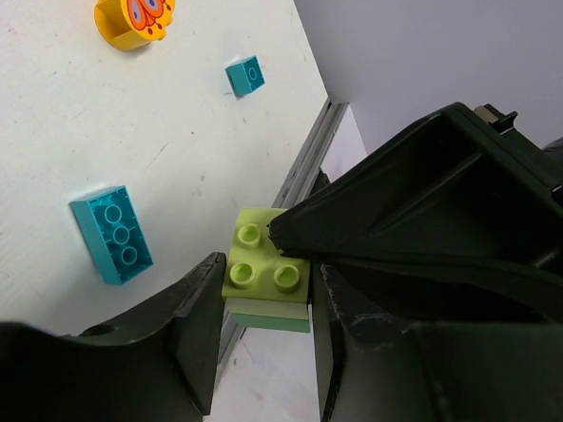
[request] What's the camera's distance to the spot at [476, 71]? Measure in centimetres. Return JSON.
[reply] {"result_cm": 58.4}
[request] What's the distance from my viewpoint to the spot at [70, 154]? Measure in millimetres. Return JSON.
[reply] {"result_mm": 255}
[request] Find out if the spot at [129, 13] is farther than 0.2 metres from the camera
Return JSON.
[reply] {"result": true}
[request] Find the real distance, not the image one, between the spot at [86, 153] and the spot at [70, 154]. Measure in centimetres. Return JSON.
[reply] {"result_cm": 1.1}
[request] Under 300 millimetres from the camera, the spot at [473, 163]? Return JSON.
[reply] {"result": true}
